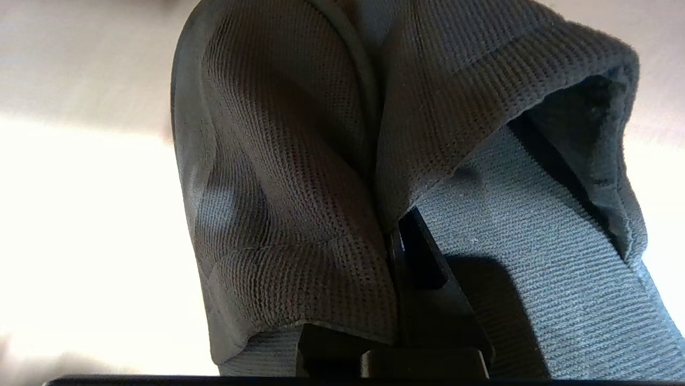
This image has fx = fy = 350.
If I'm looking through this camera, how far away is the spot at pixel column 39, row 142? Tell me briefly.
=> Maybe 13.5 in.
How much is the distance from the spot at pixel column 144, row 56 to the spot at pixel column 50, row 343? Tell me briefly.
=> About 13.8 in apart.
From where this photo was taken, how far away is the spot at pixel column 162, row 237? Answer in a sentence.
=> The camera is 14.3 in from the spot at pixel column 162, row 237.
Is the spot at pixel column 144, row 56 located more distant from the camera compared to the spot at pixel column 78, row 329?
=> No.
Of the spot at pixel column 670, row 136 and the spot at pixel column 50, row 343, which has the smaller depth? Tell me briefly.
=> Should be the spot at pixel column 670, row 136.
